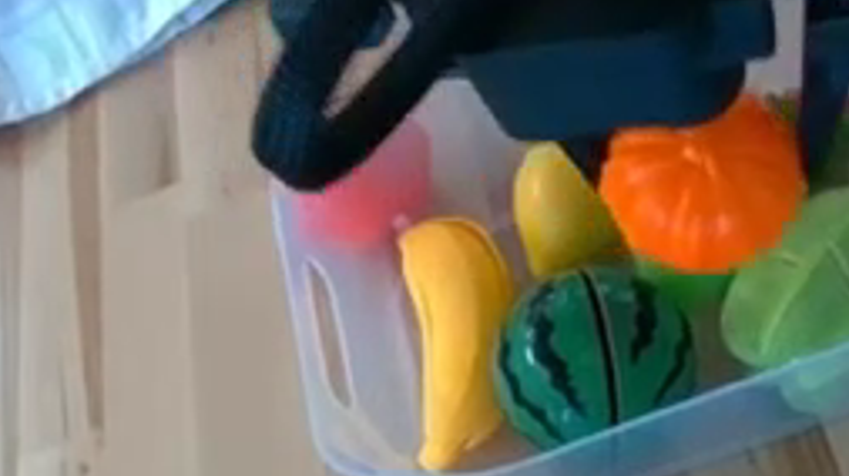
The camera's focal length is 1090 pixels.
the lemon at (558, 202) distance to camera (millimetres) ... 359
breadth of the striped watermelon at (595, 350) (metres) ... 0.061
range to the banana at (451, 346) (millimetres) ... 350
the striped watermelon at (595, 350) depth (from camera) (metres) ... 0.325
